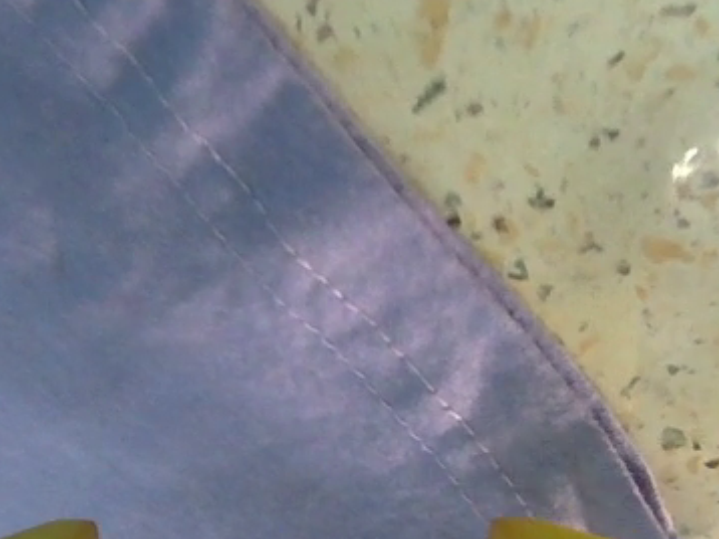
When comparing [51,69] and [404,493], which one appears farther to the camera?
[404,493]

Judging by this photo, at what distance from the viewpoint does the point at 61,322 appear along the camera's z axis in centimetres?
10.6

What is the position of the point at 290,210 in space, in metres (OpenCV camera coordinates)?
(-0.009, -0.007, 0.095)

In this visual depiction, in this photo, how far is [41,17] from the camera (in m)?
0.088

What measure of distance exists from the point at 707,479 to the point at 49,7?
0.330 ft

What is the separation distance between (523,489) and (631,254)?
3.5cm

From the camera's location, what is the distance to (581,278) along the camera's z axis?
9.6cm

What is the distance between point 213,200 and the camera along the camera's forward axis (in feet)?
0.315

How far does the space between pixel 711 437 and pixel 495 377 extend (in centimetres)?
2.8

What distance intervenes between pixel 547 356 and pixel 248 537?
2.13 inches

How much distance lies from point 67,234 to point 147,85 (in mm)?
24

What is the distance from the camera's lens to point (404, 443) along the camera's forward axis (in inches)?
4.21

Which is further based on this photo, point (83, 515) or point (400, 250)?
point (83, 515)

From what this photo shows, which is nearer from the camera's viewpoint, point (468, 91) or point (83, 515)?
point (468, 91)

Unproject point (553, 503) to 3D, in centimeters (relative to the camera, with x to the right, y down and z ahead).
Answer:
(2.6, 3.1, 10.8)

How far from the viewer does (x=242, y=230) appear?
9.7 cm

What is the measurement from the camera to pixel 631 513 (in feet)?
0.355

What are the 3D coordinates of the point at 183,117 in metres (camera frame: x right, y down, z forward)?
(-0.021, -0.018, 0.092)

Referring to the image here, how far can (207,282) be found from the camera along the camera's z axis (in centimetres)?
10.1

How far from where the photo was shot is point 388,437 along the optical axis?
0.108 metres

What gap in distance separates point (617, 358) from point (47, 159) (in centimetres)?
7.5
